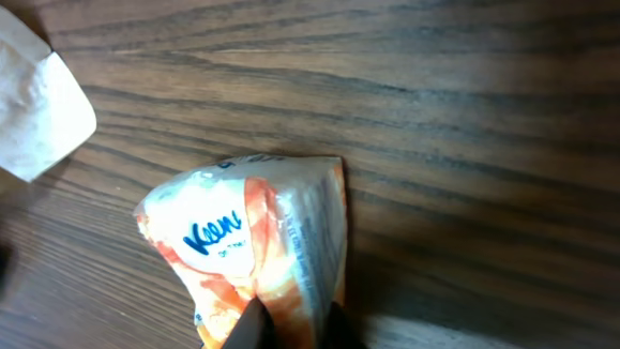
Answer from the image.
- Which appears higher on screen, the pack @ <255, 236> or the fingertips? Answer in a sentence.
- The pack @ <255, 236> is higher in the picture.
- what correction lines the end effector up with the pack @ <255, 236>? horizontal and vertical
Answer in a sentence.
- The gripper is lined up with the pack @ <255, 236> once it moves 0.010 m left and 0.033 m up.
